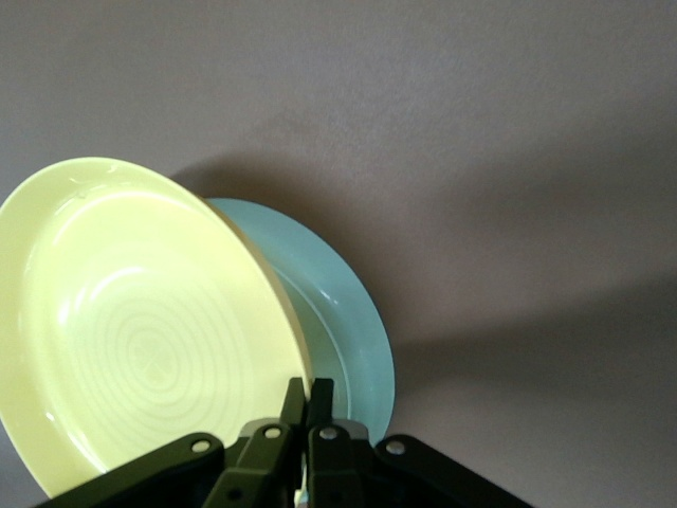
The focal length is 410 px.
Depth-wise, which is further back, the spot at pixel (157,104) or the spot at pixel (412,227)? The spot at pixel (157,104).
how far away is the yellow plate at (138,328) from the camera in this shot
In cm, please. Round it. About 19 centimeters.
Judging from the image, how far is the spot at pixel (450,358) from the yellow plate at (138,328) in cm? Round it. About 14 centimeters.
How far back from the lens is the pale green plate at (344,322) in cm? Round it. About 19 centimeters.
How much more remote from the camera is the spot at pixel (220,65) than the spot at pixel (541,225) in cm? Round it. About 3 centimeters.
